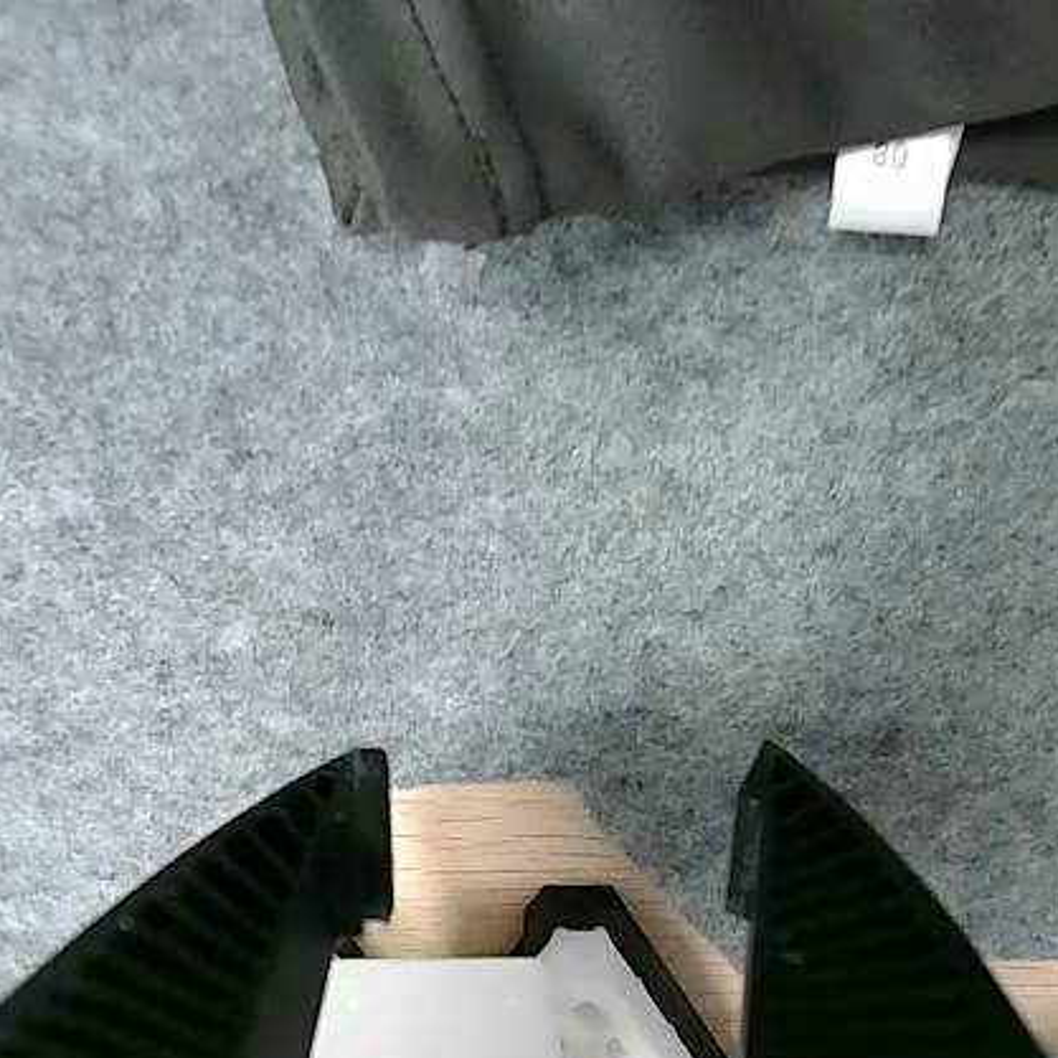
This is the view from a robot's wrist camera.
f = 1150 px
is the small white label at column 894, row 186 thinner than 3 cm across yep
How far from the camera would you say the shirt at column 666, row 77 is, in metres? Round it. Roughly 0.15 m.
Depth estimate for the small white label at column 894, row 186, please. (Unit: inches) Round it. It's roughly 6 in from the lens.
